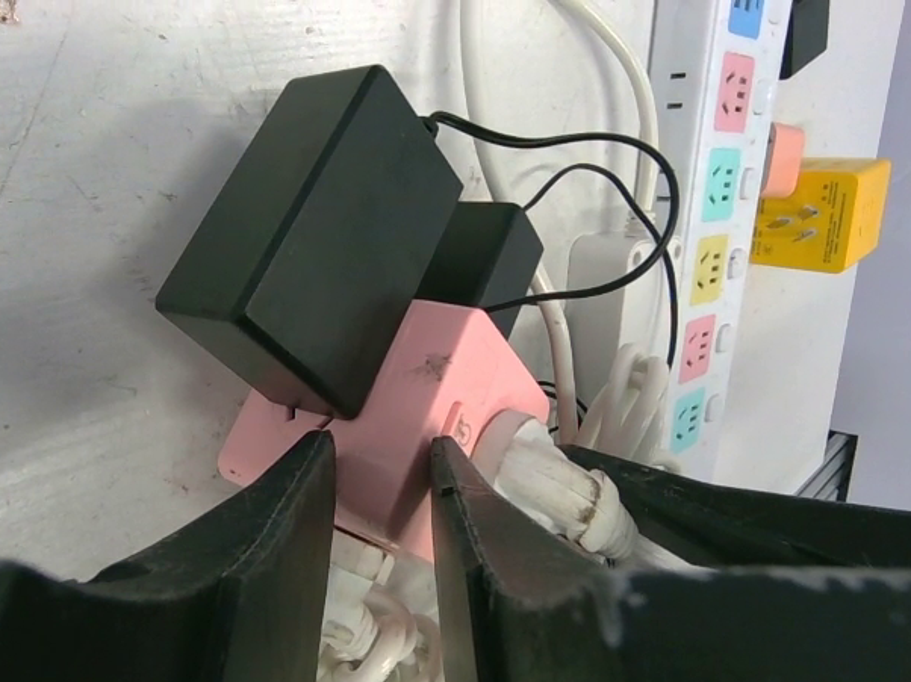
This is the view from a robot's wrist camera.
**Question:** If the yellow plug at (x=814, y=226) and the black adapter at (x=288, y=288) were slid sideways until both sat on one line of sight from the camera, which would be hidden behind the other, the yellow plug at (x=814, y=226) or the black adapter at (x=288, y=288)?
**Answer:** the yellow plug

**Question:** Which statement about distance from the camera is false: the yellow plug at (x=814, y=226) is nearer or the black adapter at (x=288, y=288) is nearer?
**Answer:** the yellow plug is nearer

**Question:** From the camera's view, which side of the yellow plug at (x=814, y=226) should I push, left or right, to slide it away from the black adapter at (x=288, y=288)?
**Answer:** left

**Question:** Passing an item from the spot of the yellow plug at (x=814, y=226) to the spot of the black adapter at (x=288, y=288), which image direction does it move: right or left?
**Answer:** left

